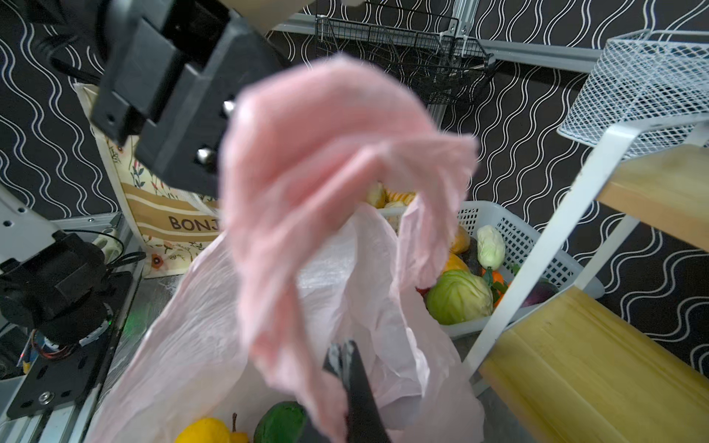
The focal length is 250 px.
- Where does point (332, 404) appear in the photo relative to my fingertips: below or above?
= below
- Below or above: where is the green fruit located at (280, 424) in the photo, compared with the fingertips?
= below
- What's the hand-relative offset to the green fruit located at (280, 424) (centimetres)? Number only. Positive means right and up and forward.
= -5.8, -19.3, 6.9
